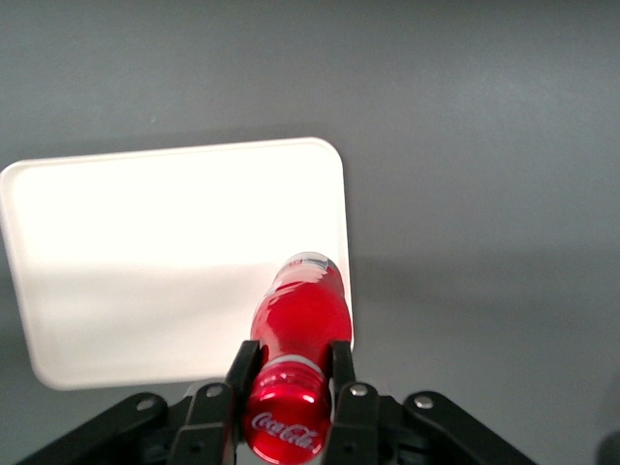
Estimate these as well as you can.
[INFO] d_depth(the spot at (199, 97), the spot at (88, 449)): 12.7 inches
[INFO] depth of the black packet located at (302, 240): No black packet visible
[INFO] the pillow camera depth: Not in this picture
[INFO] 3D distance between the spot at (250, 218) and the coke bottle located at (298, 311): 10.4 inches
[INFO] tray (x, y): (145, 251)
